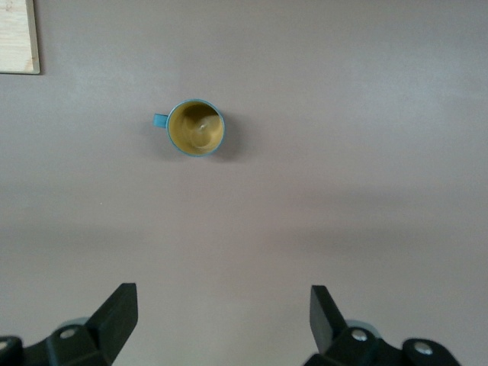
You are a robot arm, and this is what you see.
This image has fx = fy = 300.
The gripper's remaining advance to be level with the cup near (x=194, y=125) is 363 mm.
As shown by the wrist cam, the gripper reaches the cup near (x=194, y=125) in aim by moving up.
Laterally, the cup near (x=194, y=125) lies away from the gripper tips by 75 mm to the left.
